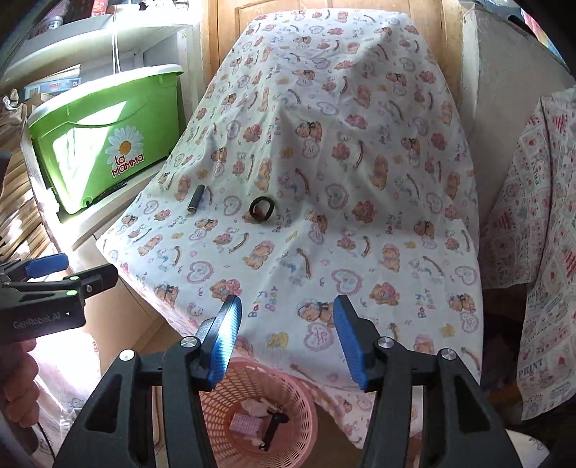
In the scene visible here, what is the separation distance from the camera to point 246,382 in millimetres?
403

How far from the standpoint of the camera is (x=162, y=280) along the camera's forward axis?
0.228 metres

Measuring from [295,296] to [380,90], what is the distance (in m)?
0.337

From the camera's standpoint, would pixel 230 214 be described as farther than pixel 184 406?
Yes

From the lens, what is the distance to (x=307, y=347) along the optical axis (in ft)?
0.553

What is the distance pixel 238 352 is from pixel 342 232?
0.194 metres

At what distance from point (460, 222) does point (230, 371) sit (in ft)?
1.572

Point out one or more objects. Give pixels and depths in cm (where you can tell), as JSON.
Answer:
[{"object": "black ring", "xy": [262, 209]}, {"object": "bear-print tablecloth", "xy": [324, 216], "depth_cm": 29.6}, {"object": "dark cylinder", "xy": [196, 197], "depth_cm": 33.8}, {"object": "pink perforated basket", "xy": [302, 421], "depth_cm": 31.3}]

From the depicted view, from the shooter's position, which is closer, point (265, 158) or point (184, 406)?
point (184, 406)

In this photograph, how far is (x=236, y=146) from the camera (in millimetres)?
329

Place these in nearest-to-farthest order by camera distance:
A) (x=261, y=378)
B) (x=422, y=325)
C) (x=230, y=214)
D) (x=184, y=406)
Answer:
(x=184, y=406) < (x=422, y=325) < (x=230, y=214) < (x=261, y=378)

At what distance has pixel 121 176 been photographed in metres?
0.418

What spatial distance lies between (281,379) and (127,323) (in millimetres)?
454

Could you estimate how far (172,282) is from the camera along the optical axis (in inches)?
8.87

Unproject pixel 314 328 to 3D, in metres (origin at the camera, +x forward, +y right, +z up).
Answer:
(0.183, 0.023, -0.076)

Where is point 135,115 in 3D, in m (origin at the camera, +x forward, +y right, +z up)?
(0.378, -0.371, 0.310)

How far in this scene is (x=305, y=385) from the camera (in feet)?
1.077

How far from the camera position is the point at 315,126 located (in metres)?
0.269
